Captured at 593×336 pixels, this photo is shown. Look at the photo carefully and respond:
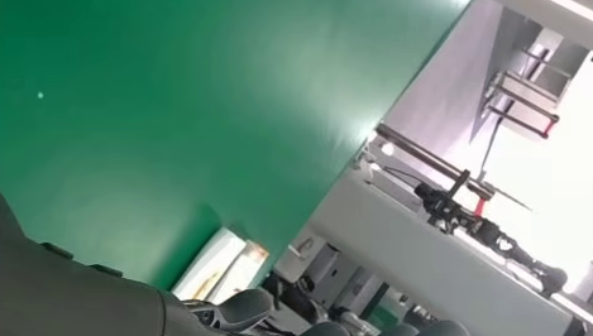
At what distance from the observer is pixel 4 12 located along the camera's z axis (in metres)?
0.333

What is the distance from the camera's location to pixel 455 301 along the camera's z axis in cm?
159.0

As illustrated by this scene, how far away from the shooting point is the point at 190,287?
2.221 feet

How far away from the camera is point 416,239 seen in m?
1.675

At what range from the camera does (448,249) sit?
5.392ft
